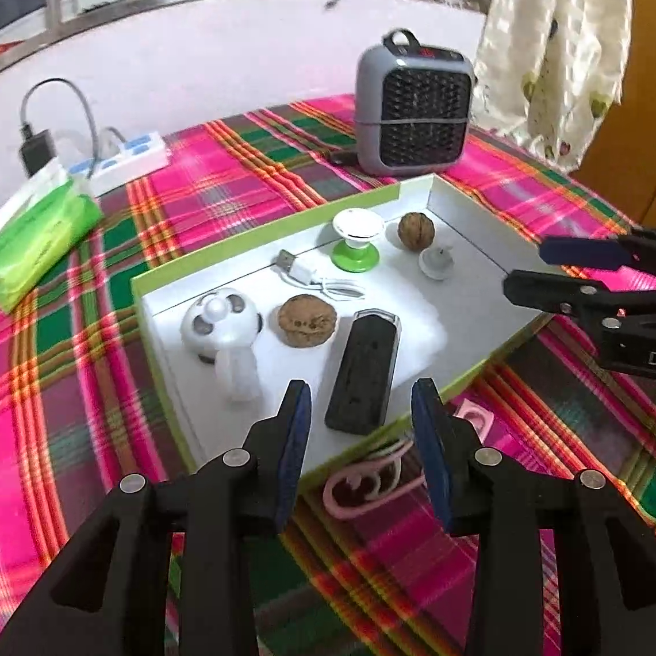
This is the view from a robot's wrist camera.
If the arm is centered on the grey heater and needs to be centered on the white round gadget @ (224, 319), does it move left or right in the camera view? Left.
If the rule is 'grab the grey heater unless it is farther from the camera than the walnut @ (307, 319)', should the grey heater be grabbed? No.
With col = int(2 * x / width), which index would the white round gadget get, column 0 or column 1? Column 0.
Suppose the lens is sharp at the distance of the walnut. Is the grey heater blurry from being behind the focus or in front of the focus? Behind the focus.
